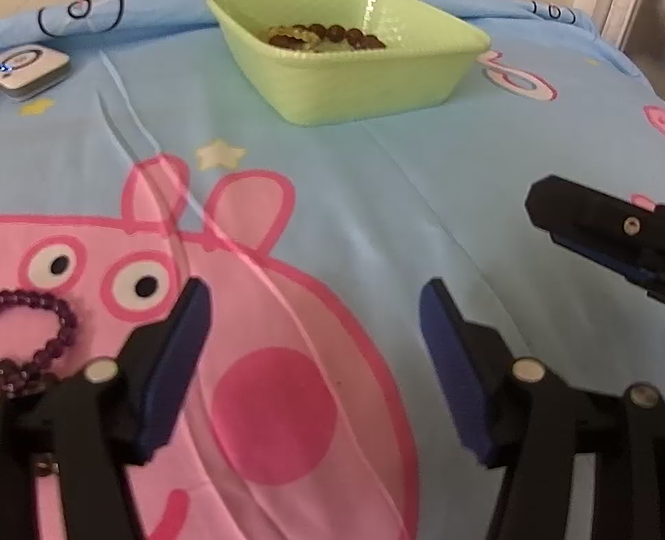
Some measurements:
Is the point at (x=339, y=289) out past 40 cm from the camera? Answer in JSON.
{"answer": false}
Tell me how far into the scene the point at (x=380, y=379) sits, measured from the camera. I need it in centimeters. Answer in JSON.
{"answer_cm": 14.9}
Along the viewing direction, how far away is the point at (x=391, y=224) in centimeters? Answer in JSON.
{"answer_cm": 19.9}
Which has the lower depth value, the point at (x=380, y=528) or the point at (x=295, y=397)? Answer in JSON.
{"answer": "point at (x=380, y=528)"}
